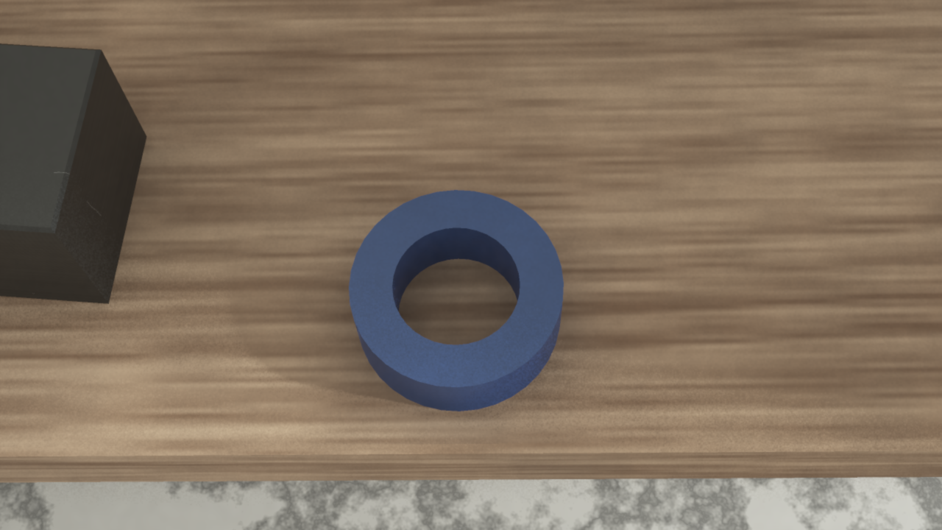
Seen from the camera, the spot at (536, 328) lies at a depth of thirty centimetres.
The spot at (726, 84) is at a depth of thirty-five centimetres.
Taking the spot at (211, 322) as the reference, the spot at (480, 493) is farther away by sixty-four centimetres.
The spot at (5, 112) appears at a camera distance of thirty centimetres.
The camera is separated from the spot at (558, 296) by thirty centimetres.
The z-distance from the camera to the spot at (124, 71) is thirty-six centimetres.
